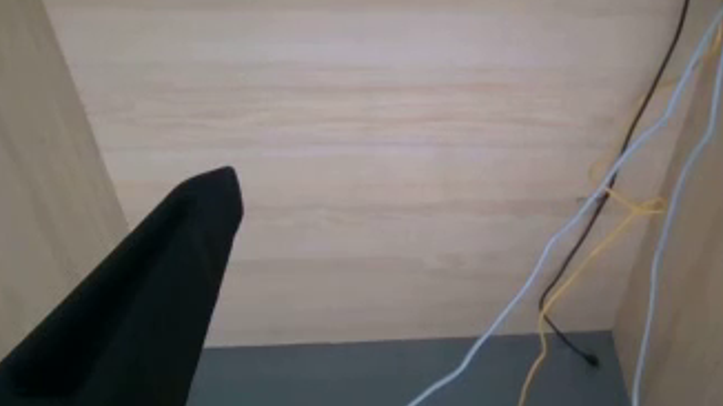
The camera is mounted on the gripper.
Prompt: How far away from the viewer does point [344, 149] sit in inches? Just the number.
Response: 37.0

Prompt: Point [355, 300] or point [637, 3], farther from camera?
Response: point [355, 300]

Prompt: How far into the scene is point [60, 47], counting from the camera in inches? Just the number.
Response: 33.3

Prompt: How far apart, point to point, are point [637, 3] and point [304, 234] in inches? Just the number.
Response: 20.6

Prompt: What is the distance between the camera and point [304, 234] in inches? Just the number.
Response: 41.0

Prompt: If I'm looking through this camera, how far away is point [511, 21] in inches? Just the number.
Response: 31.9

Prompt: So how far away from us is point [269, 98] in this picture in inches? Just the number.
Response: 35.0

